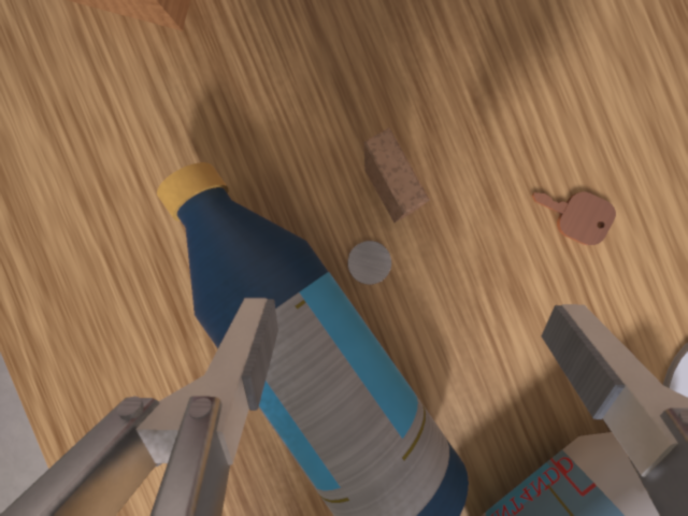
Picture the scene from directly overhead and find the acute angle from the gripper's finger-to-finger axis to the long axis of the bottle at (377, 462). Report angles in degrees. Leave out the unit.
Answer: 54
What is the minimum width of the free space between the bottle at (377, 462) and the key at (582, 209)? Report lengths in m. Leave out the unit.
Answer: 0.115
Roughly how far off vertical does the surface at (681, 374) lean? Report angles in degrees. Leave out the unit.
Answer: 89
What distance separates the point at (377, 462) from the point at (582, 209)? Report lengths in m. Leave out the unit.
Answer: 0.165
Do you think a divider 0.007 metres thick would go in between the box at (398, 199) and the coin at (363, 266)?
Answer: yes
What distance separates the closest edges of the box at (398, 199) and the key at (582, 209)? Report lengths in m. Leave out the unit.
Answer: 0.065
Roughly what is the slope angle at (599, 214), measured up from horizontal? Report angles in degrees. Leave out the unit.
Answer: 0
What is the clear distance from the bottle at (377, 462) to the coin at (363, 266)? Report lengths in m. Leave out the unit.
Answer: 0.016
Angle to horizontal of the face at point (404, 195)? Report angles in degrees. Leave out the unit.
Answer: 0
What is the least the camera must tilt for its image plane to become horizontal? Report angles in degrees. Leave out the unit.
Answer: 4
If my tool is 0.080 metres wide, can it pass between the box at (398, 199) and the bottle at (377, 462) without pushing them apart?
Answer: no
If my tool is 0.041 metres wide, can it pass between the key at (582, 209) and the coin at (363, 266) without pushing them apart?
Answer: yes
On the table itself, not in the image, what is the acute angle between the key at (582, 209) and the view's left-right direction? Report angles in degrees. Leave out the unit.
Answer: 26
